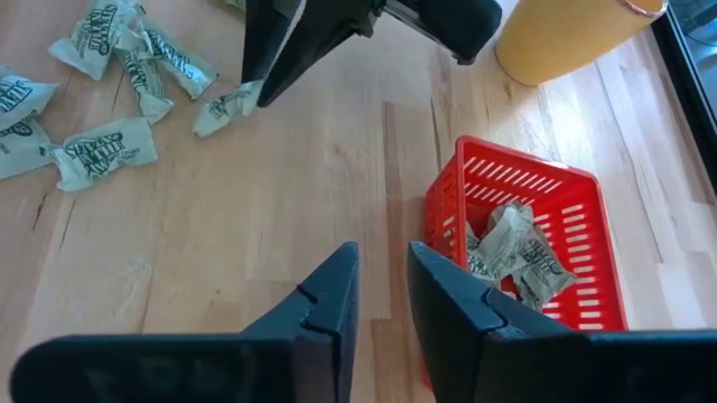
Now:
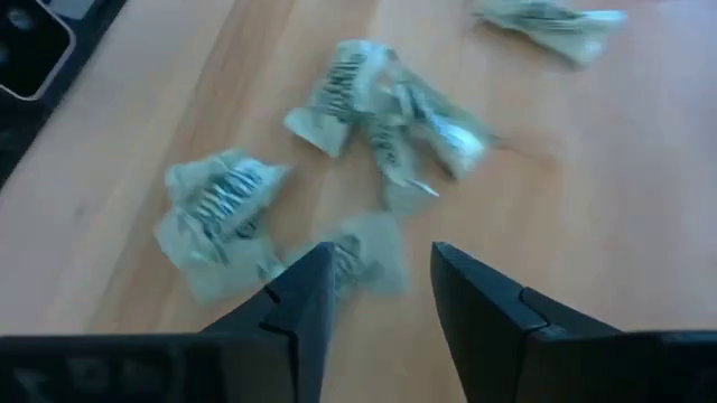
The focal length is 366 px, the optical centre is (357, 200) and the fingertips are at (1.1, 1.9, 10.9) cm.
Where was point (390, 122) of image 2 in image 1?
[140, 57]
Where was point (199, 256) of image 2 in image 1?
out of view
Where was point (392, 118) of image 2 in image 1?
[141, 54]
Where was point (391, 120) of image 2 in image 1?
[140, 55]
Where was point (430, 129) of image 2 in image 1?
[171, 64]
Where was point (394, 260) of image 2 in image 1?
[147, 143]
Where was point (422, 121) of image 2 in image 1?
[164, 58]
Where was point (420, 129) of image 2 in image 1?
[163, 64]
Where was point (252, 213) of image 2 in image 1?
[26, 115]
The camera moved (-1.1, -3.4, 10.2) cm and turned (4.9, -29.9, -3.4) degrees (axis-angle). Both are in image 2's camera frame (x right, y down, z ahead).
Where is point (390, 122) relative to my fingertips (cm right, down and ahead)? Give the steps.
Match in image 1: (140, 57)
Lens distortion: small, but the point shifts too little to triangulate reliably
Depth ≈ 13.2 cm
Right of the camera = (x - centre x) × depth / focal length = (390 - 357) × 13.2 / 366 = 1.2 cm
Down from the camera = (y - centre y) × depth / focal length = (122 - 200) × 13.2 / 366 = -2.8 cm
Offset = (right, down, depth) - fingertips = (1.2, -2.8, 13.2) - (1.1, 1.9, 10.9) = (0.1, -4.7, 2.3) cm
Is that point where the fingertips would close? no
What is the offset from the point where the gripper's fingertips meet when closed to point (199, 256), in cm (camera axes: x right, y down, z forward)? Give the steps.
Match in image 1: out of view, so can't triangulate
Depth ≈ 11.6 cm
Right of the camera = (x - centre x) × depth / focal length = (199 - 357) × 11.6 / 366 = -5.0 cm
Down from the camera = (y - centre y) × depth / focal length = (256 - 200) × 11.6 / 366 = 1.8 cm
Offset = (right, down, depth) - fingertips = (-5.0, 1.8, 11.6) - (1.1, 1.9, 10.9) = (-6.1, -0.1, 0.7) cm
Is that point where the fingertips would close? no
